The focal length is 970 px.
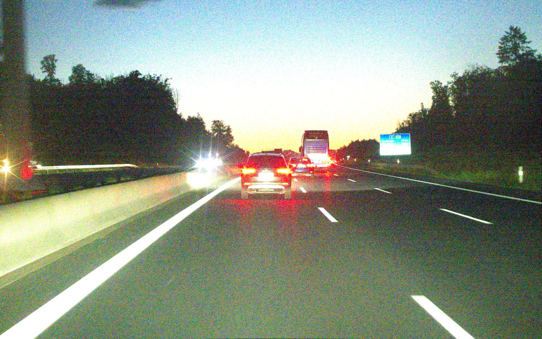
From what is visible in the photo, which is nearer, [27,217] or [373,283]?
[373,283]

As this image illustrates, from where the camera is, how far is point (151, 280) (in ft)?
38.9

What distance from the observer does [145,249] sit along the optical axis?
1575 centimetres

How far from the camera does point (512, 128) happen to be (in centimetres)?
7330

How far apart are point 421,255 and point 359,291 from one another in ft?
13.9

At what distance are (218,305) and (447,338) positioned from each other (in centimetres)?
265

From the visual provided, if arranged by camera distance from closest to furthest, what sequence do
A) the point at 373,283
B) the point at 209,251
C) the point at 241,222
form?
the point at 373,283
the point at 209,251
the point at 241,222

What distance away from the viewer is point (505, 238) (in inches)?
733

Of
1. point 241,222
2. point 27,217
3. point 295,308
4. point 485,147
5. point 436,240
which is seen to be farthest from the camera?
point 485,147

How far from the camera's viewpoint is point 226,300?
1025 cm

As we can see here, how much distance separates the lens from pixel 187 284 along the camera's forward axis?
11.5m

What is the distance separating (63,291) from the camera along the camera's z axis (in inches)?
423

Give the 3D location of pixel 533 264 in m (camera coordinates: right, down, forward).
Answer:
(3.85, 1.43, 14.08)

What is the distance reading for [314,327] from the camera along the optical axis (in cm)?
872

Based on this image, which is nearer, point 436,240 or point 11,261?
point 11,261

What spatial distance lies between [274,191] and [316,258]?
55.7 ft

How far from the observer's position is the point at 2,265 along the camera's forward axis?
11.8 m

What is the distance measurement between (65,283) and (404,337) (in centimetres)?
478

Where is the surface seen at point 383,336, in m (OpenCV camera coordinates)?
(0.99, 1.46, 8.39)

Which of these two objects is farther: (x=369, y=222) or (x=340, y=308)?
(x=369, y=222)

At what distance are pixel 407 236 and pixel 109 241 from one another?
5728 millimetres

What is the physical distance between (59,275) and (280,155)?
19.8m

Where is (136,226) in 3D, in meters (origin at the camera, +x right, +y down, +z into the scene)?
(-2.81, 1.28, 20.51)
